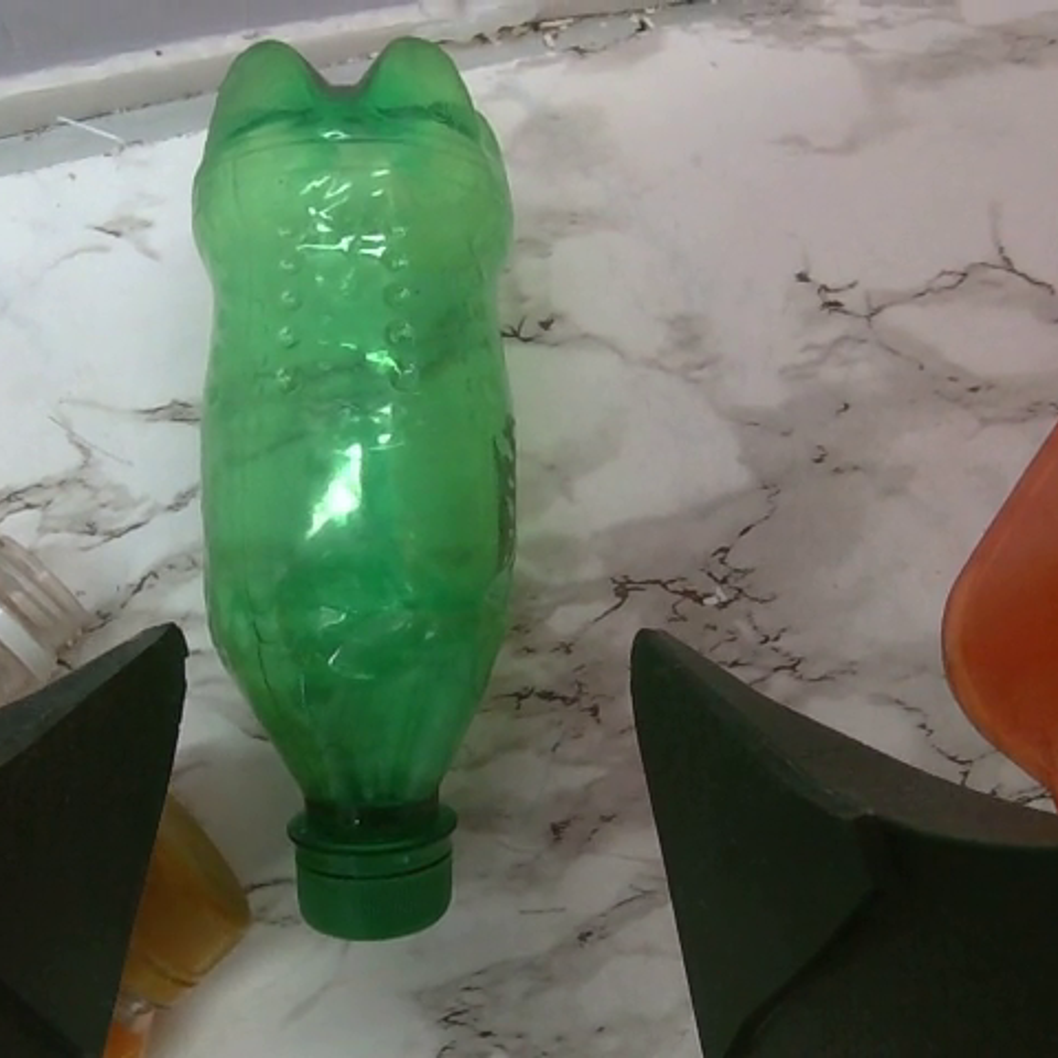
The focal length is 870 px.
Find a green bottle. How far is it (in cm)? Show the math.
Location: (353, 208)
Opposite edges: (350, 87), (365, 938)
Size in the image = sqrt((365 - 350)**2 + (938 - 87)**2) = 851 px
Physical size ~ 14.8 cm
Distance from the camera = focal length * physical size / size in the image = 870 * 14.8 / 851 = 15.1 cm
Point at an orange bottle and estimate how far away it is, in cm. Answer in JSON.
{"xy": [1043, 622], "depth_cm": 18.4}
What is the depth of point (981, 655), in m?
0.185
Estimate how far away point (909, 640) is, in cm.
19.6
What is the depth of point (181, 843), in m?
0.151
